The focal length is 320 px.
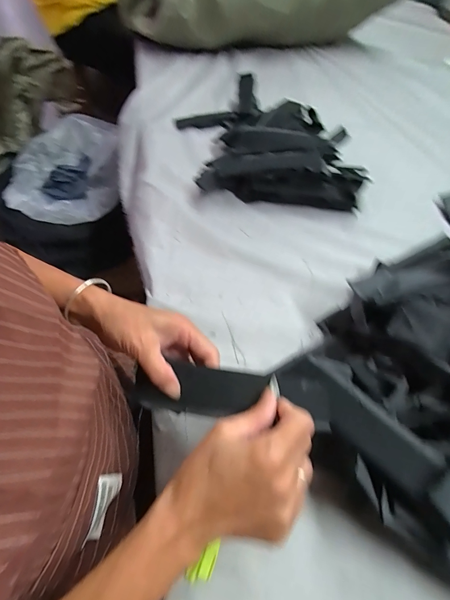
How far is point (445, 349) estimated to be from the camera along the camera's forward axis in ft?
1.061

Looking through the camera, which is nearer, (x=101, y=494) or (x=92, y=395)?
(x=92, y=395)

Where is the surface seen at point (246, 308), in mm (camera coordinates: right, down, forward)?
(31, 13, 470)

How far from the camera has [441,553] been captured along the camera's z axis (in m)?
0.266

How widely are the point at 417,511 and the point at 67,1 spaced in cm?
173.7

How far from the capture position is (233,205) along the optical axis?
59.1 centimetres

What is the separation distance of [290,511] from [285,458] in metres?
0.035

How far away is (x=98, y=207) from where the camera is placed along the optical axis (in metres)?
0.937

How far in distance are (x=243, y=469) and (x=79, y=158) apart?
110.4cm

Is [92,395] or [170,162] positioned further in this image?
[170,162]

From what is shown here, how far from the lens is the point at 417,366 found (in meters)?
0.333

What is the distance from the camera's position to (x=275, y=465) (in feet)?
0.723

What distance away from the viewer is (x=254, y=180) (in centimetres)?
58.0

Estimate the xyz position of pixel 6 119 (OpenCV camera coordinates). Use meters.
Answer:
(-0.685, -0.568, 1.005)

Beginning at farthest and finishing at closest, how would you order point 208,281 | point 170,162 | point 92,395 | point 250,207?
point 170,162 > point 250,207 > point 208,281 > point 92,395

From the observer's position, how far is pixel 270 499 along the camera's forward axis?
0.217m

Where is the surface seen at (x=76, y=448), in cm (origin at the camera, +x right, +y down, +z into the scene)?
(-10.5, 10.5, 22.8)

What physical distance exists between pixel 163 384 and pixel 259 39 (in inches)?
45.74

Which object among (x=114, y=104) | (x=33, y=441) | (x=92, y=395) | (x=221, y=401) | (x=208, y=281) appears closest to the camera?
(x=33, y=441)

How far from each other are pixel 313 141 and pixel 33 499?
26.78 inches

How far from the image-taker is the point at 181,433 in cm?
36.0

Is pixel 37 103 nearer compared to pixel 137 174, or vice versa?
pixel 137 174

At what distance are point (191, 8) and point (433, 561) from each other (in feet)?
4.010
